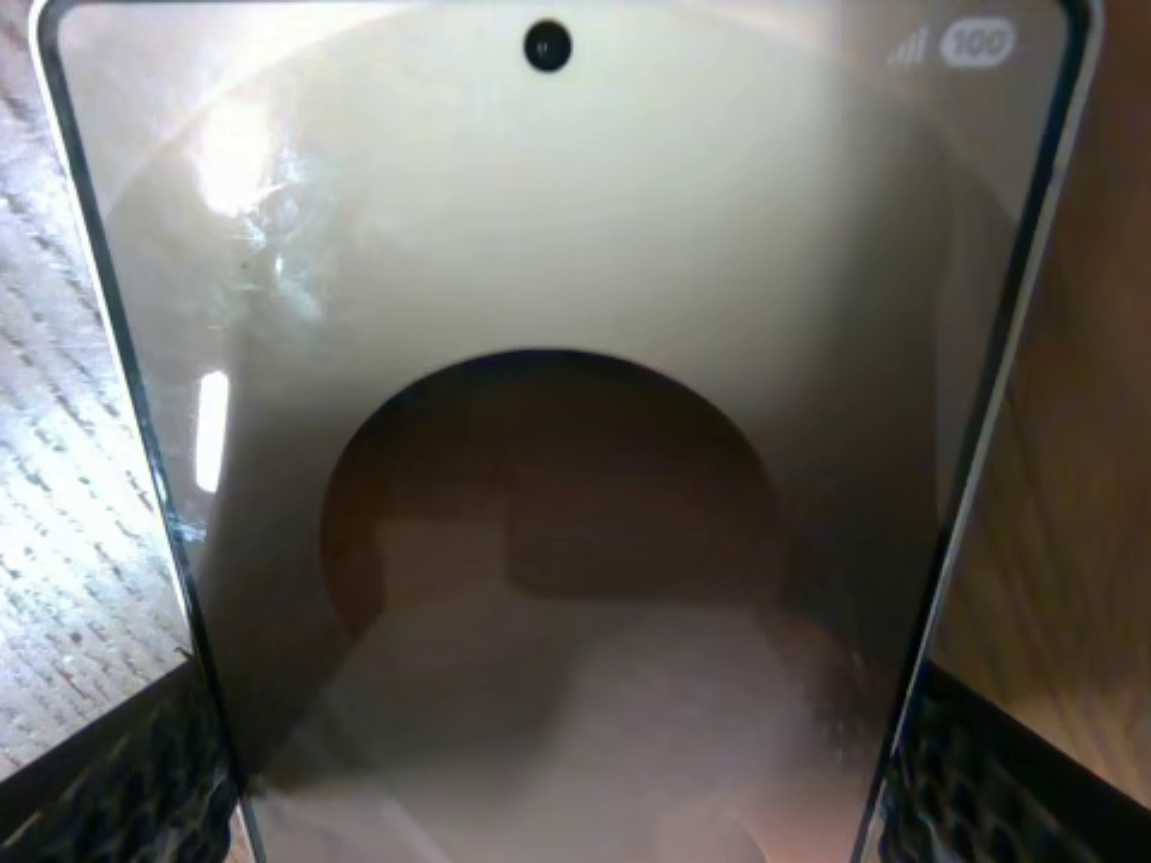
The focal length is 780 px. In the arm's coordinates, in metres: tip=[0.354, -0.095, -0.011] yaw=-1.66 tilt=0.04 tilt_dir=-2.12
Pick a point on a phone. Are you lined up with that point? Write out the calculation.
Phone: at (564, 267)
Going straight down, the gripper lands at: (533, 708)
Error right in the picture ≈ 0.002 m
Error up in the picture ≈ 0.054 m
Picture right, in the arm's axes = (cos(yaw), sin(yaw)) = (cos(-1.66), sin(-1.66)) = (-0.089, -0.996)
Picture up, in the arm's axes = (-sin(yaw), cos(yaw)) = (0.996, -0.089)
Move = error right × picture right + error up × picture up = 0.002 × (-0.089, -0.996) + 0.054 × (0.996, -0.089) = (0.054, -0.007) m
Target = tip + move = (0.354, -0.095) + (0.054, -0.007) = (0.408, -0.102) m
Length of the move = √(0.054² + (-0.007)²) = 0.054 m
Lined up (within 0.02 m)? 0.054 ≥ 0.02, so no
